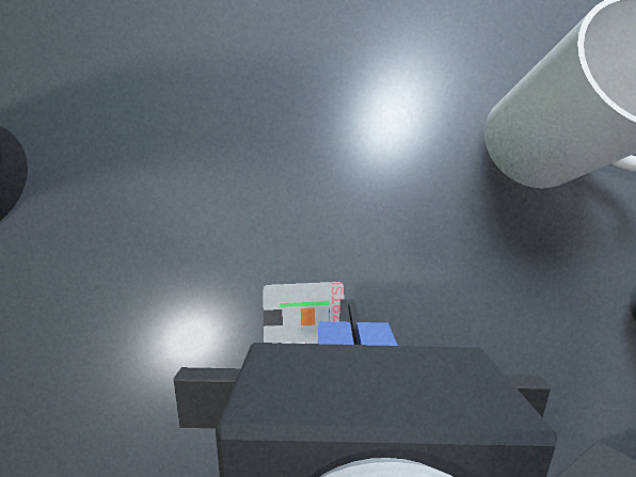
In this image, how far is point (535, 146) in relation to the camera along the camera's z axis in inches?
6.66

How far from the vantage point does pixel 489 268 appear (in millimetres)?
188

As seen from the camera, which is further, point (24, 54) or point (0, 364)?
point (24, 54)

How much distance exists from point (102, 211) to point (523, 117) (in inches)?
11.24

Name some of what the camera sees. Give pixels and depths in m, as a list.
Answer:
- mug (572,109): 0.141 m

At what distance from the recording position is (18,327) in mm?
175

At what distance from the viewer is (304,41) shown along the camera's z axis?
0.22 meters

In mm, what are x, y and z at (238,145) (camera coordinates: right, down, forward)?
(-58, -68, 201)

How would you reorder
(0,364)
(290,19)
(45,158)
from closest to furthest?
(0,364)
(45,158)
(290,19)

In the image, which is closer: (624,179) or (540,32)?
(624,179)

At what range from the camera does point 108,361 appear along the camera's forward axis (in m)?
0.17

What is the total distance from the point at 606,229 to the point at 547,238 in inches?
1.85

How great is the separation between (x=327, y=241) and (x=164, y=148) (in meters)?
0.14

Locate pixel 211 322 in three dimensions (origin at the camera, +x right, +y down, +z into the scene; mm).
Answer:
(-69, 55, 177)

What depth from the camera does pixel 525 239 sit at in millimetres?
192

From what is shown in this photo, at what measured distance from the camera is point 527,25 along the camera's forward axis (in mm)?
227

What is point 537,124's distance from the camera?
0.16 metres

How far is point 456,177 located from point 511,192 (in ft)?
0.14
